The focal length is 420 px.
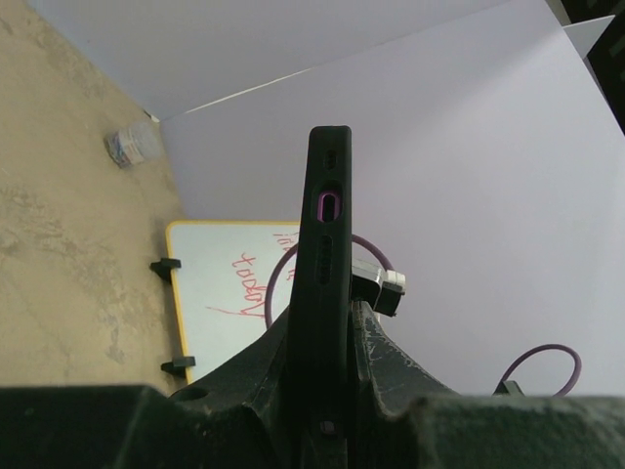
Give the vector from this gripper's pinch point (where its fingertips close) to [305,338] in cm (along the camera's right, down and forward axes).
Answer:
(-0.8, -0.4, -5.6)

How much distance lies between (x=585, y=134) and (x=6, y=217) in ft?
3.181

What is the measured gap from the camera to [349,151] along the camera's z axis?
112 millimetres

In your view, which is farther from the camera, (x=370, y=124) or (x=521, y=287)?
(x=370, y=124)

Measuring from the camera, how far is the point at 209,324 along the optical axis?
61.9 centimetres

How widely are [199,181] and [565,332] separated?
0.805m

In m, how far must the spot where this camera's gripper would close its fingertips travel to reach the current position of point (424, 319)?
0.708

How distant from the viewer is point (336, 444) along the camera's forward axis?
9.6cm

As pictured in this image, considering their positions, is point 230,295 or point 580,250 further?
point 580,250

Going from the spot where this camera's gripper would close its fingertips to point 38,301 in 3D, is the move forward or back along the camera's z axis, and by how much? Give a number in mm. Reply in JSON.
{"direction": "forward", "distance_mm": 246}

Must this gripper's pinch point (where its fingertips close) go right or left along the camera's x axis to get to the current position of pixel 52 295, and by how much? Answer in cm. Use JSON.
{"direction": "left", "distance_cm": 24.9}

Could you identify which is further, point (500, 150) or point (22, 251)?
point (500, 150)

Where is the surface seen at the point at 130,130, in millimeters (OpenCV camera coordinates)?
(-266, -153, 644)

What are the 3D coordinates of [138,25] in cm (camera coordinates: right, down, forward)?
(-27.2, -32.8, 68.7)

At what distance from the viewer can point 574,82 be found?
2.797ft

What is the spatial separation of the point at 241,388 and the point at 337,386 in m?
0.023

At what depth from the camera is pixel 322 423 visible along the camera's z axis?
0.093 metres

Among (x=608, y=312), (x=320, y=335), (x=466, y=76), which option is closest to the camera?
(x=320, y=335)

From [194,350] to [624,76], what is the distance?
2.588 metres

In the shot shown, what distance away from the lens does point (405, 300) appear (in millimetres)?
819

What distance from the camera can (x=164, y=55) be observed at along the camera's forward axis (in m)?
0.766

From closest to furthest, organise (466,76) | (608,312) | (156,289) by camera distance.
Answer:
(156,289) → (608,312) → (466,76)

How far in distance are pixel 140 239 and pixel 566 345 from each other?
78.1 centimetres

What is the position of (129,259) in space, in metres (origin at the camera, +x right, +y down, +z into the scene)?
(-0.242, 0.033, 0.583)

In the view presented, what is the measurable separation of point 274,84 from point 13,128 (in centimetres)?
57.9

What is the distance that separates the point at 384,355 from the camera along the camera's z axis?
0.301 feet

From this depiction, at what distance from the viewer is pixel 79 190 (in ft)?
1.721
